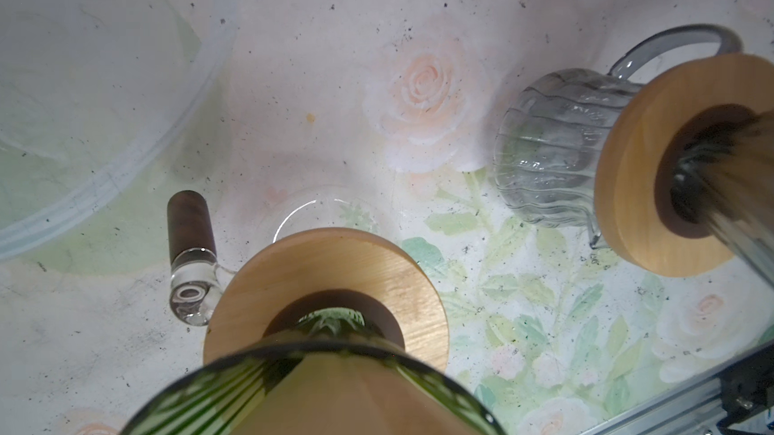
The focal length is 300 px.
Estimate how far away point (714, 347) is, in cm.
32.6
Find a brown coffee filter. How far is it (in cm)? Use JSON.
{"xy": [335, 414], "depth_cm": 5.4}
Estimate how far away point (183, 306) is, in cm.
12.6
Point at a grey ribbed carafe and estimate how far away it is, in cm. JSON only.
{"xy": [540, 149], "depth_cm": 19.6}
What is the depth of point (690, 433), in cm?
34.9
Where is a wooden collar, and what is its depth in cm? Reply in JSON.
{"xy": [326, 266], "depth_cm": 11.5}
